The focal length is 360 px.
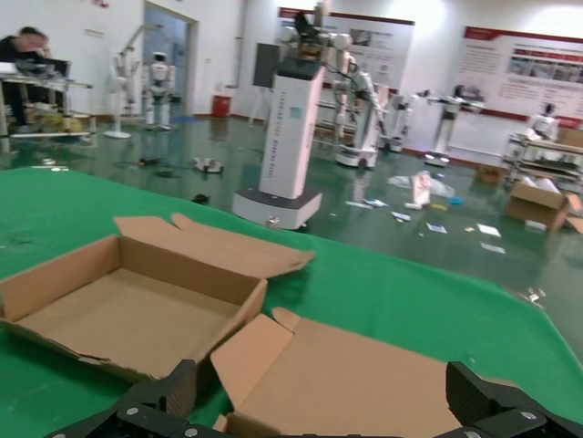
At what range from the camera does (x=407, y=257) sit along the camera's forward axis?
2776 millimetres

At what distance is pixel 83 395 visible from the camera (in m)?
0.335

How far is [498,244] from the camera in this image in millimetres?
3436

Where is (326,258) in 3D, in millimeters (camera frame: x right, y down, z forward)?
(65, 73, 699)

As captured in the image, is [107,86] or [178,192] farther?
[107,86]

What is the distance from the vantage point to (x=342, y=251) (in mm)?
742

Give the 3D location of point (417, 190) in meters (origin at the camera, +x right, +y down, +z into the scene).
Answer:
(1.459, -0.363, 4.190)

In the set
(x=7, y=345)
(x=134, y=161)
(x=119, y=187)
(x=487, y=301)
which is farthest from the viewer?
(x=134, y=161)

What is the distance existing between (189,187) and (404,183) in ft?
10.272

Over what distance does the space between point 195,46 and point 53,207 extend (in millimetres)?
6652

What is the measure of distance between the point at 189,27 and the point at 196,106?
4.419ft

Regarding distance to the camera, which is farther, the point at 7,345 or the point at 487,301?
the point at 487,301

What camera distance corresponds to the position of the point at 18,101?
12.921 ft

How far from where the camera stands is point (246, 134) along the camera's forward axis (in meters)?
6.896

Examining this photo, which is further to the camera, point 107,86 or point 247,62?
point 247,62

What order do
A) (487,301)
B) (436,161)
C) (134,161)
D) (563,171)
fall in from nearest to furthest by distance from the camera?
(487,301) < (134,161) < (563,171) < (436,161)

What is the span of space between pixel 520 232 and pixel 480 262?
55.12 inches

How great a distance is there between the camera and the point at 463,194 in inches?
200.94

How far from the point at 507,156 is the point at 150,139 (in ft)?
19.918

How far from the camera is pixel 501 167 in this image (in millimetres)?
6403

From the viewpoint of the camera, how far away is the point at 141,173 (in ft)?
12.438

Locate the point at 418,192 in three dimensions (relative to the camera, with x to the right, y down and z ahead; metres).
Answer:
(1.471, -0.342, 4.192)

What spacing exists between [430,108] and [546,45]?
2.001m
